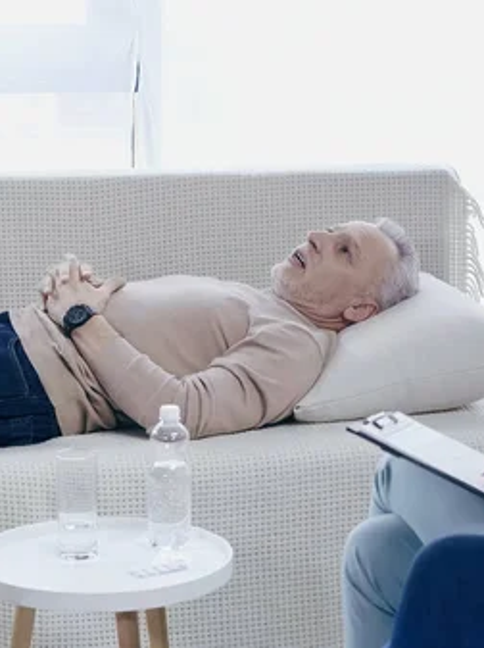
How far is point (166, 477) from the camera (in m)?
2.141
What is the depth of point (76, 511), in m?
2.117
